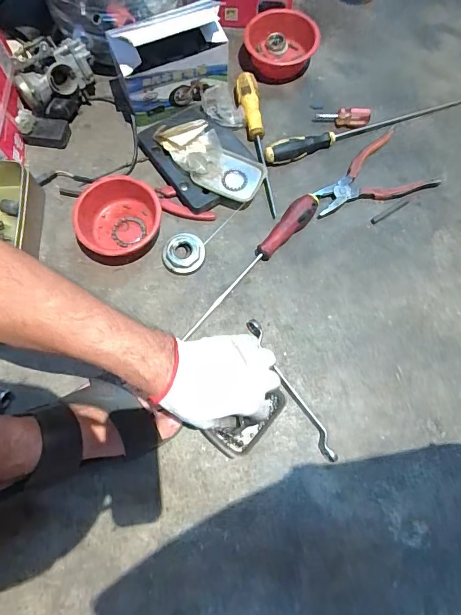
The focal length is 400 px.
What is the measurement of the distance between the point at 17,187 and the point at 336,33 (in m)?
0.593

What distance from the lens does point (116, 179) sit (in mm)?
557

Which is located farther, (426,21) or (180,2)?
(426,21)

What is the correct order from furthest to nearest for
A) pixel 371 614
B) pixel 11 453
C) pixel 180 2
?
pixel 180 2 → pixel 371 614 → pixel 11 453

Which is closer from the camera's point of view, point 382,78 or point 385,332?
point 385,332

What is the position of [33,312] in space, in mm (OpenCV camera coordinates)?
(-158, 3, 313)

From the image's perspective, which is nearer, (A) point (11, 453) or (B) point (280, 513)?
(A) point (11, 453)

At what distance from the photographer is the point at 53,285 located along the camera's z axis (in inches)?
12.67

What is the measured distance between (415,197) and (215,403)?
44.3 centimetres

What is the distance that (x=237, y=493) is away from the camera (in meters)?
0.490

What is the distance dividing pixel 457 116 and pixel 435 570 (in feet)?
2.139

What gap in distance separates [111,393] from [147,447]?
0.077 m

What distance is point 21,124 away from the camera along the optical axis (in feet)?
1.930

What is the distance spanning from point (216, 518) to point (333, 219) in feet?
1.404

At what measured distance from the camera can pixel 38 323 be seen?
0.317 metres

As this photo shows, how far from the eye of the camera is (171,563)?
0.470m

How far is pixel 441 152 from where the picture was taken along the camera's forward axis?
0.632 metres

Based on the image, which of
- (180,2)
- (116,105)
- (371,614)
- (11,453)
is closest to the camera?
(11,453)

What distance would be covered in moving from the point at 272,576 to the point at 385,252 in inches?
17.17

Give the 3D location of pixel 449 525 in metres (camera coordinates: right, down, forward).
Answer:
(0.255, 0.254, 0.493)

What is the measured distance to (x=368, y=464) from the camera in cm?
50.4

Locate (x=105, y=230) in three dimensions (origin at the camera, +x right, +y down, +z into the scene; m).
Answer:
(-0.186, -0.116, 0.578)

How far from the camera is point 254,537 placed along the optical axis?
48.1cm
